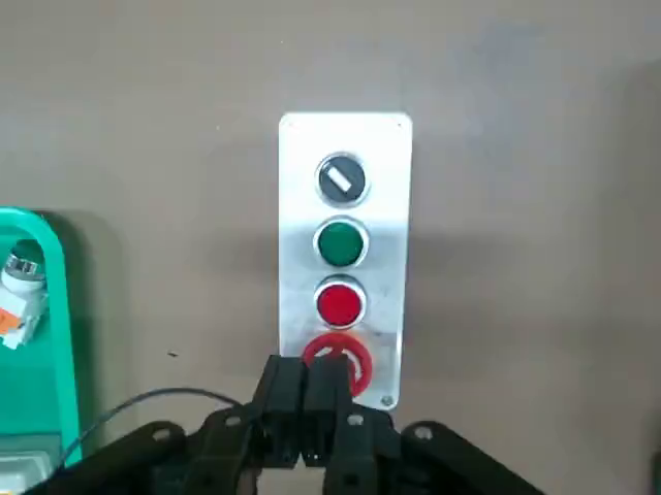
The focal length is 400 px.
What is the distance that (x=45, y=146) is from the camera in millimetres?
296

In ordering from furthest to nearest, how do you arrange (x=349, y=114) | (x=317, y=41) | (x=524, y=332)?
1. (x=524, y=332)
2. (x=317, y=41)
3. (x=349, y=114)

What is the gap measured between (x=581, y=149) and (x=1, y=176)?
16.58 inches

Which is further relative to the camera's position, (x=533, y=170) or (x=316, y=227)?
(x=533, y=170)

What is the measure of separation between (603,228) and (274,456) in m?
0.265

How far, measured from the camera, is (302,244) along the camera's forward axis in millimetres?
222

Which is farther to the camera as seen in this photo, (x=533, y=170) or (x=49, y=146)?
(x=49, y=146)

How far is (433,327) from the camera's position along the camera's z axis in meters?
0.293

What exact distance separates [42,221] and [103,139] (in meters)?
0.072

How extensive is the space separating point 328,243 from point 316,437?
113mm

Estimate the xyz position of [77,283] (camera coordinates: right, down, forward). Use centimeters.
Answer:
(-20.2, 2.5, 31.3)

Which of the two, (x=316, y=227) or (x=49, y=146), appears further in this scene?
(x=49, y=146)

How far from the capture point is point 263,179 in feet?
0.937

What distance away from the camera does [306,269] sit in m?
0.224

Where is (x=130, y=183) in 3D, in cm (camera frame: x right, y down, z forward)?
(-15.1, -5.1, 29.5)

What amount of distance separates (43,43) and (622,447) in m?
0.515

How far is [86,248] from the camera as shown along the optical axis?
1.009 ft

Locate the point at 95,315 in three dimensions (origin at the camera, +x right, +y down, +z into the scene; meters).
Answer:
(-0.190, 0.051, 0.317)

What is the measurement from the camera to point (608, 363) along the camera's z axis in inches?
11.24

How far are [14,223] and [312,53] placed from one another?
0.240 metres

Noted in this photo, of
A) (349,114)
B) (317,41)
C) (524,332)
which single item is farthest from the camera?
(524,332)

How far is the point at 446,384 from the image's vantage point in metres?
0.299

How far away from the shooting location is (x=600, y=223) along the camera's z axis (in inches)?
10.62
